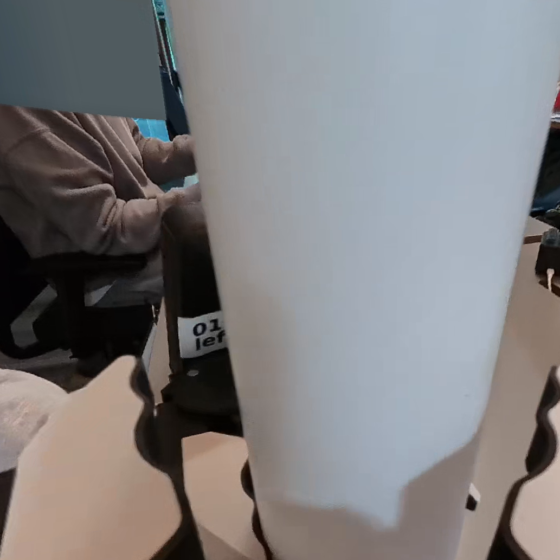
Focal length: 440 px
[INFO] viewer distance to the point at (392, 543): 4 in
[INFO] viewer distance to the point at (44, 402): 13 in
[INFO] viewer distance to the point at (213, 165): 3 in
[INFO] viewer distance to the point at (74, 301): 42 in
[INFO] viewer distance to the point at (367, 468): 4 in
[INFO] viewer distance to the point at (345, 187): 3 in
